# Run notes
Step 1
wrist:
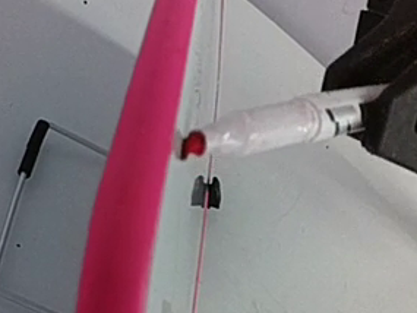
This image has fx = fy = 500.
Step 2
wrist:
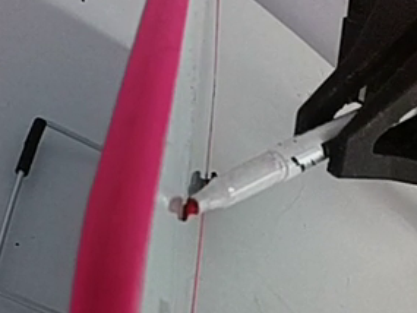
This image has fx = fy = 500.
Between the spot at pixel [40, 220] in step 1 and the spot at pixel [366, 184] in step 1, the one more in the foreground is the spot at pixel [40, 220] in step 1.
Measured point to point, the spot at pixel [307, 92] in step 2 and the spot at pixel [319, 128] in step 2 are fifty-five centimetres apart.
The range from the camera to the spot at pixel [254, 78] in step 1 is sixty-four centimetres.
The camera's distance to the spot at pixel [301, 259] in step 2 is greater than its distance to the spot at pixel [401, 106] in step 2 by thirty-three centimetres.
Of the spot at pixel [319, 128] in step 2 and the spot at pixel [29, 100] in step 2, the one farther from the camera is the spot at pixel [29, 100] in step 2.
